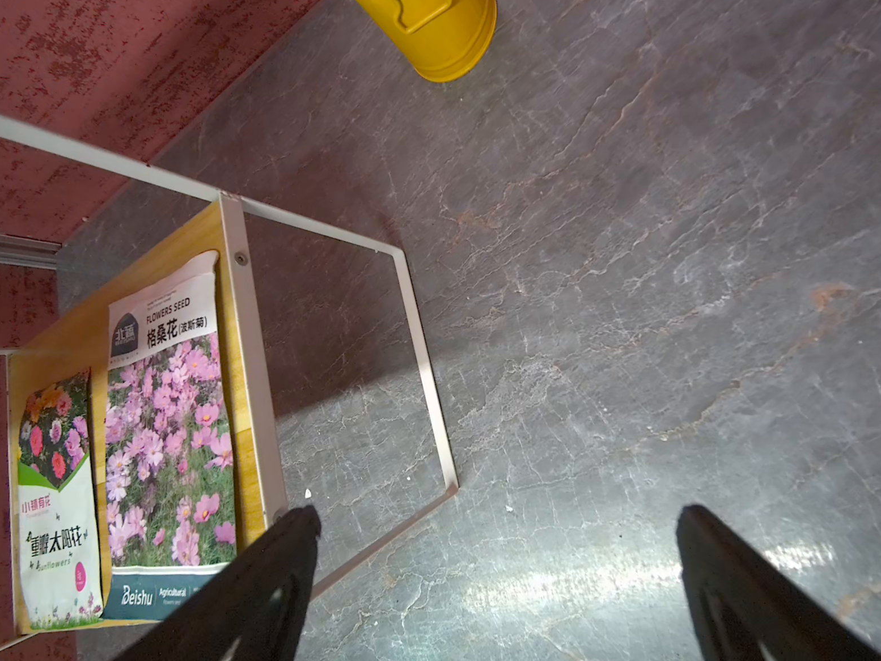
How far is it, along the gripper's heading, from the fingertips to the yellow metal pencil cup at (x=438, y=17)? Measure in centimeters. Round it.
28 centimeters

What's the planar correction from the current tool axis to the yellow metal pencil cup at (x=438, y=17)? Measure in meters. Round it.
0.04 meters left / 0.15 meters up

